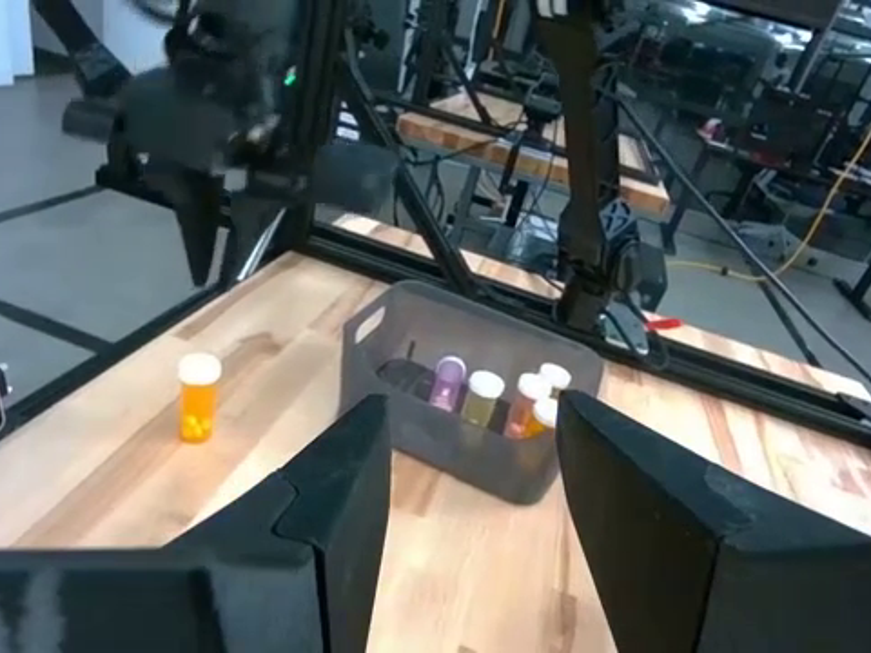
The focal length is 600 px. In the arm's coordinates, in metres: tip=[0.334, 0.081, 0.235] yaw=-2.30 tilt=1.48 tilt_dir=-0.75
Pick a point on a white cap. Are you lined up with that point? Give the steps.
White cap: at (202, 370)
Spot straight below the gripper: below the picture
Error right in the picture ≈ -0.124 m
Error up in the picture ≈ 0.250 m
Picture right, in the arm's axes = (cos(yaw), sin(yaw)) = (cos(-2.30), sin(-2.30)) = (-0.666, -0.746)
Picture up, in the arm's axes = (-sin(yaw), cos(yaw)) = (0.746, -0.666)
Move = error right * picture right + error up * picture up = -0.124 * (-0.666, -0.746) + 0.250 * (0.746, -0.666) = (0.269, -0.074) m
New position = tip + move = (0.334, 0.081) + (0.269, -0.074) = (0.603, 0.007) m
Length of the move = sqrt(0.269^2 + (-0.074)^2) = 0.279 m
Lined up (within 0.02 m)? 0.279 >= 0.02, so no
